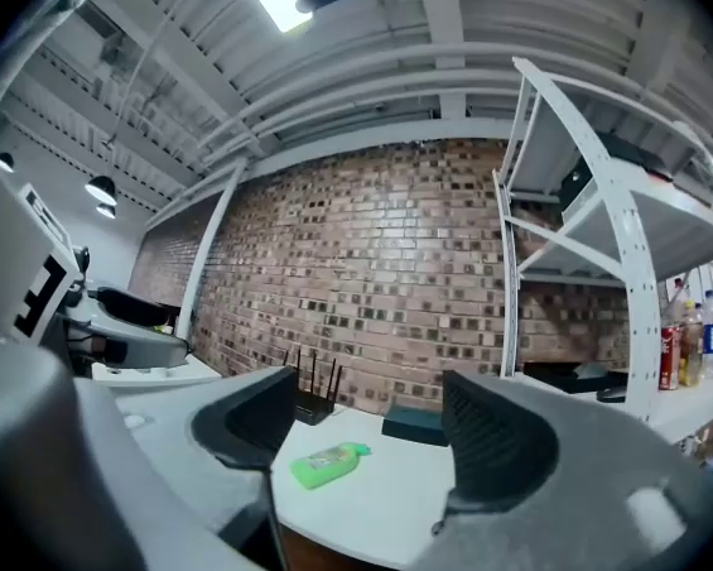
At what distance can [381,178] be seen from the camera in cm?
106.8

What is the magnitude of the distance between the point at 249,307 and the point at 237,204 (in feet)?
3.735

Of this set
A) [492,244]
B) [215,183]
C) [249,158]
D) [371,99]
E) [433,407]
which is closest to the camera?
[433,407]

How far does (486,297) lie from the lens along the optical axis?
28.16 inches

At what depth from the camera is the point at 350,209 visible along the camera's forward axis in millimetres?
1090

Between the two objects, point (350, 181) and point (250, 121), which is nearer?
point (350, 181)

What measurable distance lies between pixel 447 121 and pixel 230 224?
201.1cm

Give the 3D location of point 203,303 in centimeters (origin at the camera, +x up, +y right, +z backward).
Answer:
(-17.2, -133.5, -143.5)

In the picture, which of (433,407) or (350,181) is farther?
(350,181)

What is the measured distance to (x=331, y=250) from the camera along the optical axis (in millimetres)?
1059

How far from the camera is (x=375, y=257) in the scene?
95.1 cm

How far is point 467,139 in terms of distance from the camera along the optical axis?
36.13 inches

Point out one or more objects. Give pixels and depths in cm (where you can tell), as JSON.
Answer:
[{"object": "brick wall", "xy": [366, 278], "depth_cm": 94.0}, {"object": "router", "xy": [311, 406], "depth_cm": 68.0}, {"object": "dark box", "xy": [409, 425], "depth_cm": 57.5}, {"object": "white table", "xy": [396, 499]}, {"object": "white shelf rack", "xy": [617, 241]}, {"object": "green bottle", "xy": [329, 462]}]

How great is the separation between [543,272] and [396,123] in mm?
1557

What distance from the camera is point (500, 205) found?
71.9 cm

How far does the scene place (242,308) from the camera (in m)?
1.214

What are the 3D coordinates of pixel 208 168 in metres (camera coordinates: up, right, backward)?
(1.440, -1.891, -1.841)

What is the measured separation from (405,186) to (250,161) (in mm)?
1845
